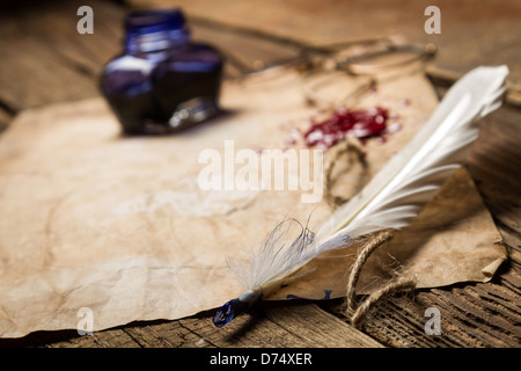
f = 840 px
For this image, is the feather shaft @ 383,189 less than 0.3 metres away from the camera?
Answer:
No
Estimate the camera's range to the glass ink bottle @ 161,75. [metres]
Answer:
Roughly 0.533 metres
